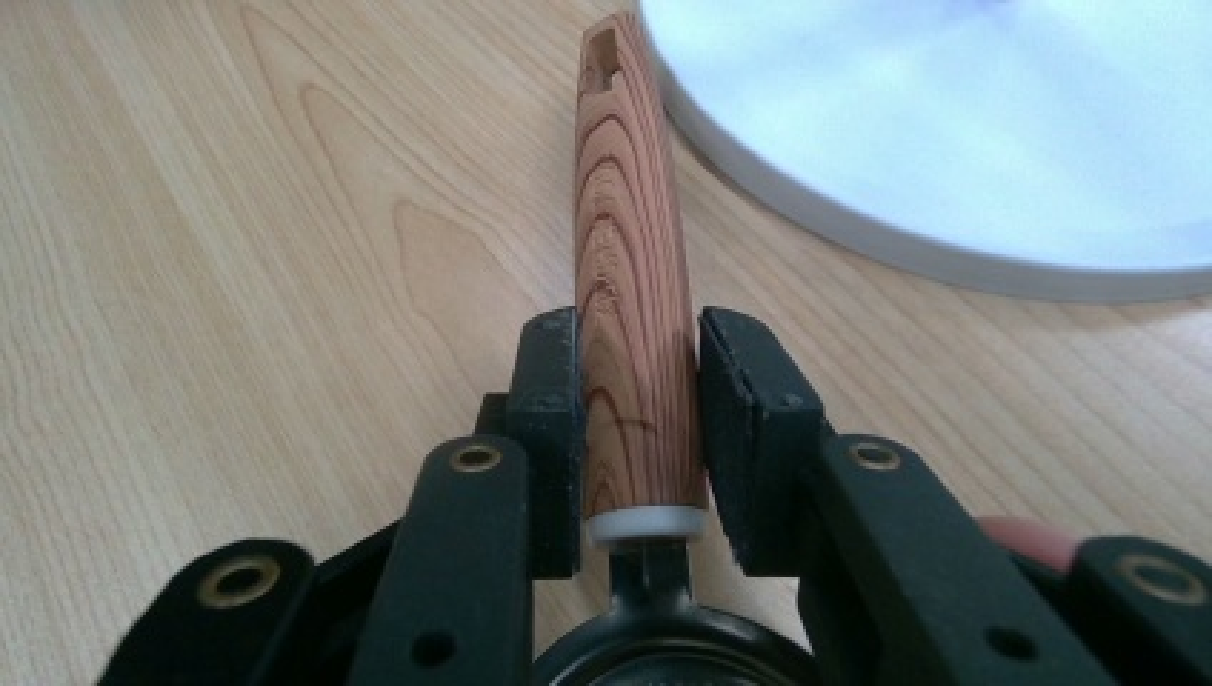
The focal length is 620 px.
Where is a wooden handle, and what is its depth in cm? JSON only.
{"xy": [644, 487], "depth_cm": 8.5}
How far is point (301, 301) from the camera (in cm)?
14.8
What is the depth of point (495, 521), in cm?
6.1
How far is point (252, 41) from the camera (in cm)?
19.6
